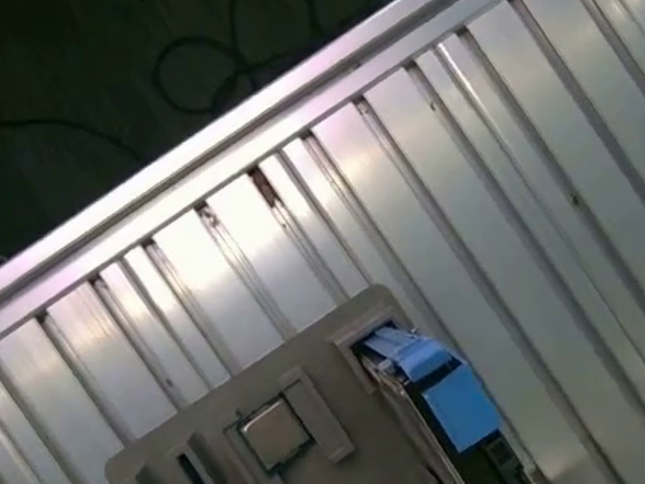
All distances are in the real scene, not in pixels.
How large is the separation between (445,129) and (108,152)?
37.87 inches

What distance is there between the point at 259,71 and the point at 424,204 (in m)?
0.930

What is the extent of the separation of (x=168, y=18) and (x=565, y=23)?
99.9cm

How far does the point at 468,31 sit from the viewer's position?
40.0 cm

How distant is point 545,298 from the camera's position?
0.386m

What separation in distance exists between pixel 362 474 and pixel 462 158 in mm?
208

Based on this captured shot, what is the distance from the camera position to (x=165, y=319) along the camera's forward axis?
0.370 m

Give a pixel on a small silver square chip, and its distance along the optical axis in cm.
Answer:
[274, 433], 34.9 cm

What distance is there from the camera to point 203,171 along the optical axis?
1.280ft

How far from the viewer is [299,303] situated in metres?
0.375

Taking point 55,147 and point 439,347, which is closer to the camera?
point 439,347

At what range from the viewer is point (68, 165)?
3.926 ft

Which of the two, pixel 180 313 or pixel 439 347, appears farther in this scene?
pixel 180 313

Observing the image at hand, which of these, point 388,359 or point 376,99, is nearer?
point 388,359

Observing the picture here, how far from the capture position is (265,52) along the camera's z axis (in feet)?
4.086

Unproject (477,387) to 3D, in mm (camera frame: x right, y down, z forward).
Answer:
(56, 53, 217)

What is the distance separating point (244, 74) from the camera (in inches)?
48.73

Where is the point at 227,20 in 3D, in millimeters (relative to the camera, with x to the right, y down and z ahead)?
(-192, -444, 1243)
